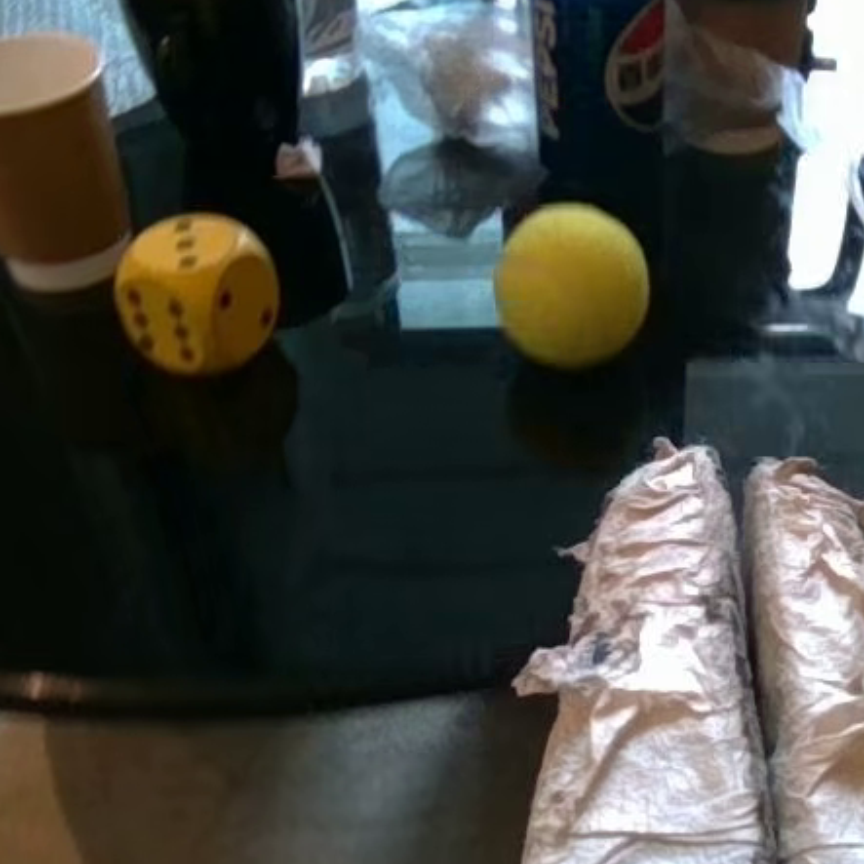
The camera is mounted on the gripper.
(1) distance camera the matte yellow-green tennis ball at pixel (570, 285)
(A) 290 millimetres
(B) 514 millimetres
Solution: (B) 514 millimetres
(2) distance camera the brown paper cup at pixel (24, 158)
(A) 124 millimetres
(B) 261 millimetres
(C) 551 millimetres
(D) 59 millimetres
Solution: (C) 551 millimetres
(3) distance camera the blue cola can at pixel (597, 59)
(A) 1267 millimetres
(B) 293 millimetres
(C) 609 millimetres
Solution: (C) 609 millimetres
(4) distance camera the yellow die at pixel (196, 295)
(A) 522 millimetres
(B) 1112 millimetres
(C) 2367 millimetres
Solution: (A) 522 millimetres
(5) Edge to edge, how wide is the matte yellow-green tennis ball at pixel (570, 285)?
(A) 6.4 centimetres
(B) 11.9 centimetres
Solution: (A) 6.4 centimetres
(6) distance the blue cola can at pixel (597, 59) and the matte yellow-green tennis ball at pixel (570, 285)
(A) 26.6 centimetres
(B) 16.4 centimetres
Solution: (B) 16.4 centimetres
